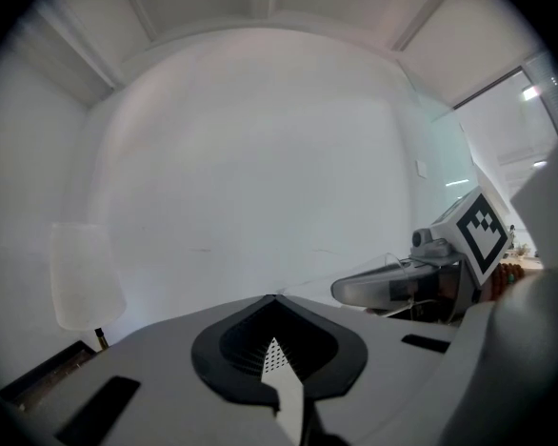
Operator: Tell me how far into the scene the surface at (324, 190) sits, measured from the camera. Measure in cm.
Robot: 52.3 cm
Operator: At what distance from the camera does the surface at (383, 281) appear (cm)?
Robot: 11.3 cm
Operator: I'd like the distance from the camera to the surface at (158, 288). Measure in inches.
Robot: 17.5 in
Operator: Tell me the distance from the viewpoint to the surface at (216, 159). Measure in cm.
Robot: 48.6 cm
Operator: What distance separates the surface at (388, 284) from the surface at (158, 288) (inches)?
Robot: 27.8 in
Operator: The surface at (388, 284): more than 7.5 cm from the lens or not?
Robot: Yes
